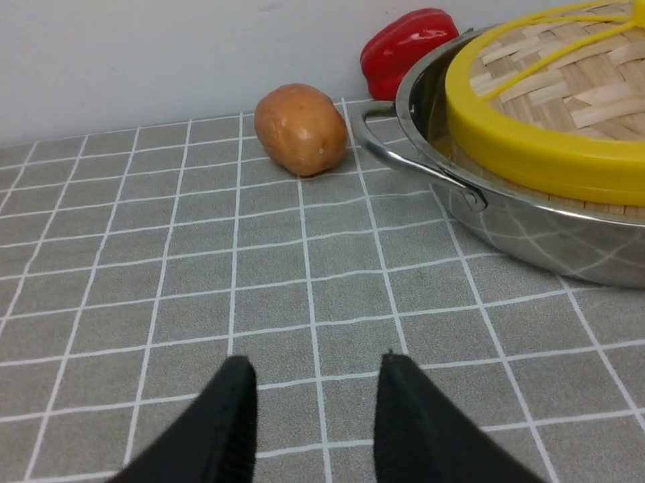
How wide is the brown potato at (x=302, y=131), so I know how far to open the claw?
A: 9.5 cm
B: 6.0 cm
-> B
Identify the one closer to the camera: the lid at (x=588, y=86) or the brown potato at (x=302, y=131).
A: the lid
B: the brown potato
-> A
Give the 3D distance separating the brown potato at (x=302, y=131) and the shiny steel pot at (x=594, y=247).
A: 170.4 cm
B: 21.0 cm
C: 42.1 cm
D: 84.7 cm
-> B
What's the depth to the red bell pepper at (x=421, y=31)?
A: 47.5 cm
B: 87.3 cm
C: 160.5 cm
-> A
Tell me how far into the scene the shiny steel pot at (x=594, y=247) sits, measured from the camera.
A: 28.1 cm
B: 41.7 cm
C: 18.9 cm
D: 61.9 cm
-> A
